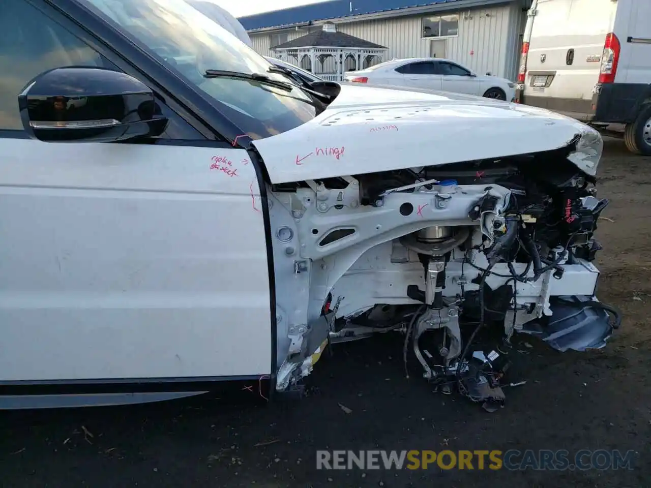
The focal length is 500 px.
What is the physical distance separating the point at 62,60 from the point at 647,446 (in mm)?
2884

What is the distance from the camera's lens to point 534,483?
210 centimetres

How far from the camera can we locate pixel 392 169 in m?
1.91

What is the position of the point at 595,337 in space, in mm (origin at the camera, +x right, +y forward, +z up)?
(1452, 2703, -502)

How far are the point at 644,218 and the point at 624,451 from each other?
3.82m

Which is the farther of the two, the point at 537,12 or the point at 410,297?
the point at 537,12

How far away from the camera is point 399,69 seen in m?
13.2

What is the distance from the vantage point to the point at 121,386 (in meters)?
1.94

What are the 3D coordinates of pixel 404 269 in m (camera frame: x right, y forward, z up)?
(0.39, 2.46, -0.12)

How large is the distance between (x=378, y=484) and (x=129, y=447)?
1.13 m

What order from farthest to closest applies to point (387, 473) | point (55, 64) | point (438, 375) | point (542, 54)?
point (542, 54), point (438, 375), point (387, 473), point (55, 64)

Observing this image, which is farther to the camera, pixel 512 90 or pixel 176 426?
pixel 512 90

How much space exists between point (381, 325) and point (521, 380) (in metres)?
0.82

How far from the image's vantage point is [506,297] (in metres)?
2.53

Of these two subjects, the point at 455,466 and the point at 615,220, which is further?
the point at 615,220

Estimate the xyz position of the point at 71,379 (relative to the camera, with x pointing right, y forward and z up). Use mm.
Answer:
(-961, 1901, -515)

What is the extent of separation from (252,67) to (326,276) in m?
1.10

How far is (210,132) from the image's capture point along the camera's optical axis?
1.80 m

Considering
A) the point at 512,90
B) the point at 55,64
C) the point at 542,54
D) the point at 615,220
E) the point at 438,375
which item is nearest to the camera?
the point at 55,64

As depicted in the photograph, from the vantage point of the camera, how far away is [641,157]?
8.28m

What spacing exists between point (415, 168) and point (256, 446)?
1.45 meters

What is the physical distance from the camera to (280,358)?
2049 mm

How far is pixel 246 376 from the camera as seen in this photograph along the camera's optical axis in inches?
78.0
